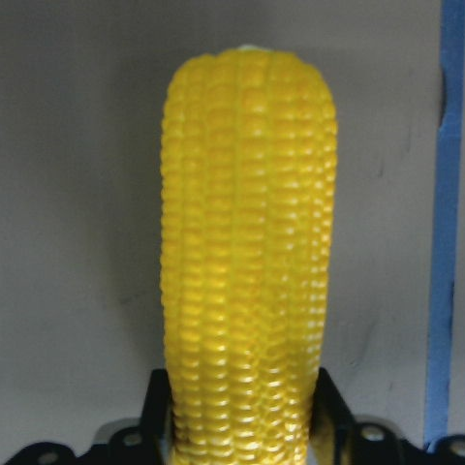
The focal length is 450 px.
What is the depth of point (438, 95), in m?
0.164
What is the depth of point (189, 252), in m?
0.118
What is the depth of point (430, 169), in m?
0.167
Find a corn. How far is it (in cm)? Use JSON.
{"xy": [250, 126], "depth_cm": 11.0}
